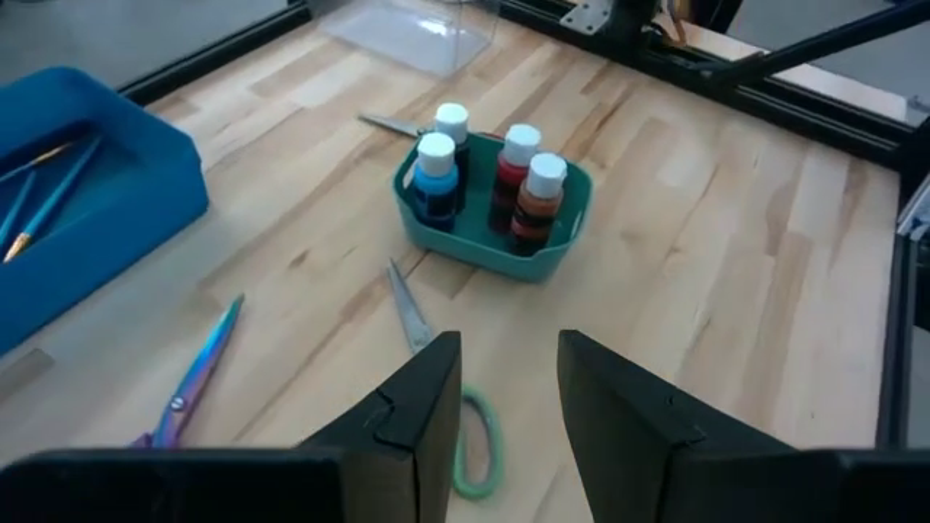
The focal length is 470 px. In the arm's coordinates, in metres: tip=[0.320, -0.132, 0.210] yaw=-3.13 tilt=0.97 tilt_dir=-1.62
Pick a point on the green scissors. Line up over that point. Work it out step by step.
Green scissors: at (472, 491)
Where the gripper would land: (451, 506)
Offset right in the image ≈ 0.013 m
Offset up in the image ≈ 0.009 m
Image right, in the arm's axes = (cos(yaw), sin(yaw)) = (cos(-3.13), sin(-3.13)) = (-1.000, -0.012)
Image up, in the arm's axes = (-sin(yaw), cos(yaw)) = (0.012, -1.000)
Move = offset right × image right + offset up × image up = 0.013 × (-1.000, -0.012) + 0.009 × (0.012, -1.000) = (-0.013, -0.009) m
New position = tip + move = (0.320, -0.132) + (-0.013, -0.009) = (0.307, -0.141) m
Length of the move = √((-0.013)² + (-0.009)²) = 0.016 m
Lined up before the move (within 0.02 m)? 0.016 < 0.02, so yes
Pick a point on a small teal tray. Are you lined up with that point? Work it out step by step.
Small teal tray: at (472, 244)
Where the gripper would land: (451, 506)
Offset right in the image ≈ 0.010 m
Offset up in the image ≈ 0.182 m
Image right, in the arm's axes = (cos(yaw), sin(yaw)) = (cos(-3.13), sin(-3.13)) = (-1.000, -0.012)
Image up, in the arm's axes = (-sin(yaw), cos(yaw)) = (0.012, -1.000)
Move = offset right × image right + offset up × image up = 0.010 × (-1.000, -0.012) + 0.182 × (0.012, -1.000) = (-0.008, -0.182) m
New position = tip + move = (0.320, -0.132) + (-0.008, -0.182) = (0.312, -0.314) m
Length of the move = √((-0.008)² + (-0.182)²) = 0.182 m
Lined up (within 0.02 m)? 0.182 ≥ 0.02, so no
